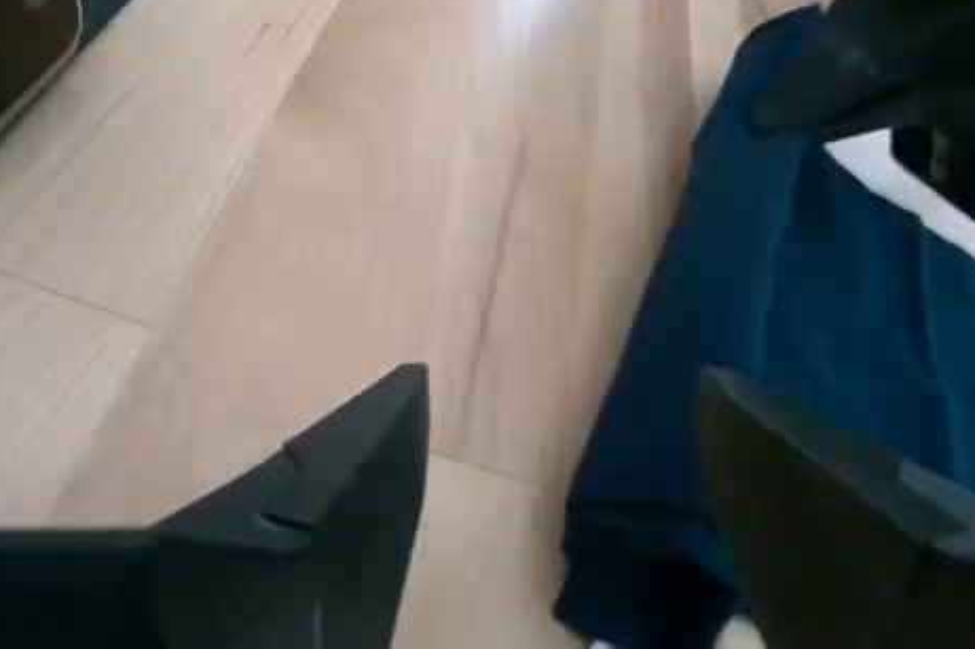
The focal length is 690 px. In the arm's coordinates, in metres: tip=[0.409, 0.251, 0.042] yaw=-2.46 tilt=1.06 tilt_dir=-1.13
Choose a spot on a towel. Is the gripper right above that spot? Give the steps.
Towel: at (836, 356)
Where the gripper would land: (455, 490)
Gap right in the picture ≈ 0.135 m
Gap up in the picture ≈ 0.066 m
Picture right, in the arm's axes = (cos(yaw), sin(yaw)) = (cos(-2.46), sin(-2.46)) = (-0.777, -0.630)
Picture up, in the arm's axes = (-sin(yaw), cos(yaw)) = (0.630, -0.777)
Move = gap right × picture right + gap up × picture up = 0.135 × (-0.777, -0.630) + 0.066 × (0.630, -0.777) = (-0.063, -0.136) m
New position = tip + move = (0.409, 0.251) + (-0.063, -0.136) = (0.346, 0.115) m
Length of the move = √((-0.063)² + (-0.136)²) = 0.150 m
Lined up (within 0.02 m)? 0.150 ≥ 0.02, so no
